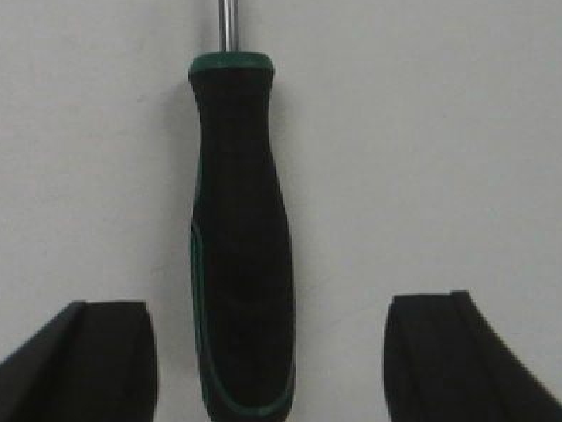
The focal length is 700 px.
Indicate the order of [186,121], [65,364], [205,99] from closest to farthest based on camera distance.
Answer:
[65,364] < [205,99] < [186,121]

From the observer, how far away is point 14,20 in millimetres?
206

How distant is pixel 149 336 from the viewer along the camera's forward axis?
0.142 meters

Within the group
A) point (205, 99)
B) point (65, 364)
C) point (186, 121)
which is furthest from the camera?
point (186, 121)

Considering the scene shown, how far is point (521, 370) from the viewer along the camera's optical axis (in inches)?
3.68

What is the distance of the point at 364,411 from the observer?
0.762ft

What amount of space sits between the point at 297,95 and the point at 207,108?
3.8cm

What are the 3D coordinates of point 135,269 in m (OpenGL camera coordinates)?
(-0.045, -0.018, -0.217)

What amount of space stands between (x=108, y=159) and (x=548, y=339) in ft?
0.513

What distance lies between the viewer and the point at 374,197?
228 millimetres

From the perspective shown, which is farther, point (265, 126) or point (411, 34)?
point (411, 34)

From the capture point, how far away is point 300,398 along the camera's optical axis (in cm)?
22.9

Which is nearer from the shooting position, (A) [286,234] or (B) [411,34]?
(A) [286,234]

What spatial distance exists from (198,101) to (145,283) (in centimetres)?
6.0

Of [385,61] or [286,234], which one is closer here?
[286,234]

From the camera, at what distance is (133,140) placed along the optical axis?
214 mm

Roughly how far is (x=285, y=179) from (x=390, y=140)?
0.037 m

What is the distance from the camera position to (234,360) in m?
0.189

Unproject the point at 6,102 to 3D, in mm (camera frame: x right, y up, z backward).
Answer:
(-82, 32, -207)

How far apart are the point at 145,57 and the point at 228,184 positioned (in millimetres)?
54

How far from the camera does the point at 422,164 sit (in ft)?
0.752

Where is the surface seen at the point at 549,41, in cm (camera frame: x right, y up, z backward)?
(9.0, 5.7, -23.3)

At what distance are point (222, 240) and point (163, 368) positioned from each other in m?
0.056
